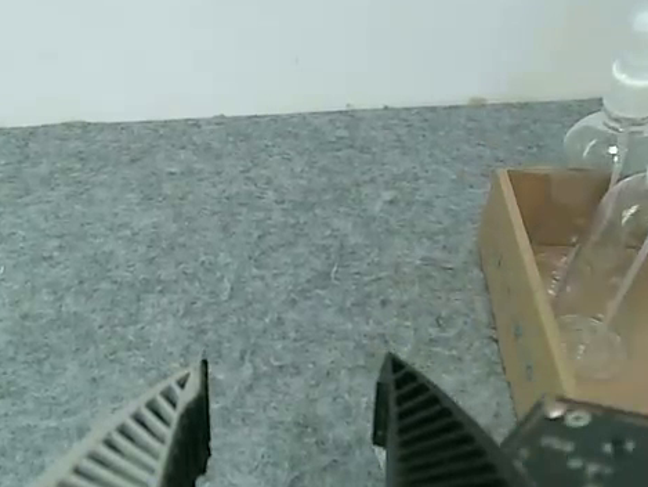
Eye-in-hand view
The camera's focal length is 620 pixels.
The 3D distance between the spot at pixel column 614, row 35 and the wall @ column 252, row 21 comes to 29.5 centimeters.
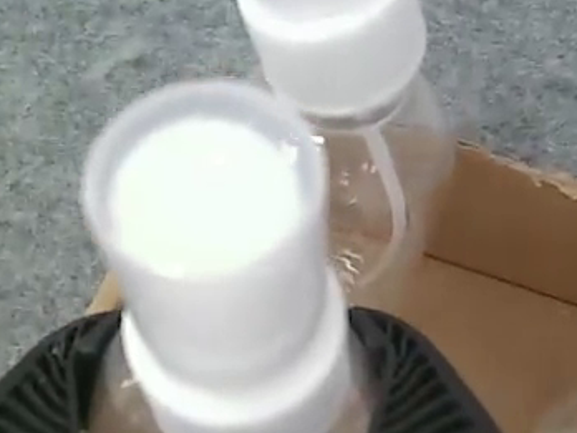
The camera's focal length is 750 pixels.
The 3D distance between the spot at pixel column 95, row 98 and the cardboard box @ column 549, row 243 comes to 18.1 centimeters.
